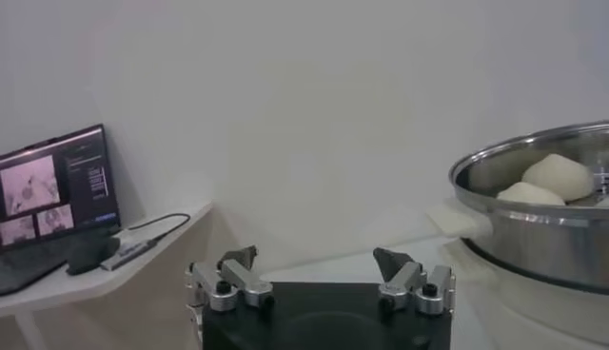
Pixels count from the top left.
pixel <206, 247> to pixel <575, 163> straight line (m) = 0.730
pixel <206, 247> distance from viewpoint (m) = 0.777
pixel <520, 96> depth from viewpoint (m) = 0.594
